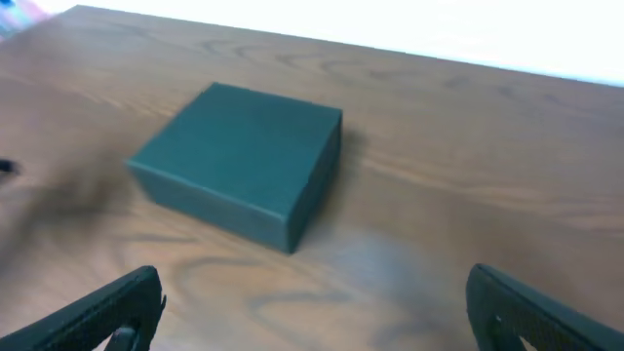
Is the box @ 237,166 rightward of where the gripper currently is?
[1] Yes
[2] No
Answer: 2
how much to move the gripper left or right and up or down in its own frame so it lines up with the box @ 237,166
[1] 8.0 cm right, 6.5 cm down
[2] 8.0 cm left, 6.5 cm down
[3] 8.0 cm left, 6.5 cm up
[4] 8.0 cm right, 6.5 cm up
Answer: 2
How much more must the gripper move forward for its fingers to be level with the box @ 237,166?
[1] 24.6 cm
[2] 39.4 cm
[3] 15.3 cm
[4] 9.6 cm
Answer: 1
